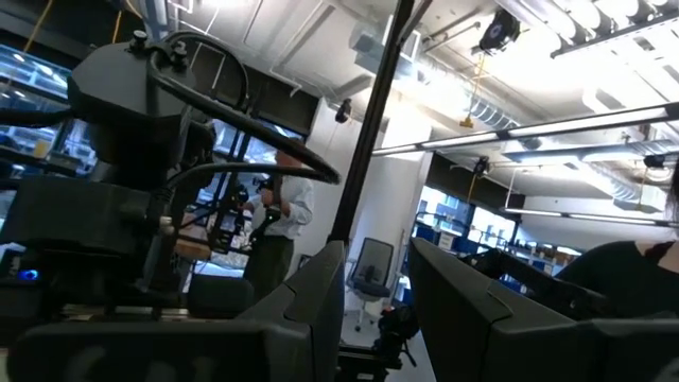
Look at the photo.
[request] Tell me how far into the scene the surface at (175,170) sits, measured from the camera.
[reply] Around 0.23 m.
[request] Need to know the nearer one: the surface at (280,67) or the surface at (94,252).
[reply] The surface at (94,252).
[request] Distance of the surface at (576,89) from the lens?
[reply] Around 3.16 m.
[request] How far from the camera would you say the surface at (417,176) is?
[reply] Around 4.95 m.
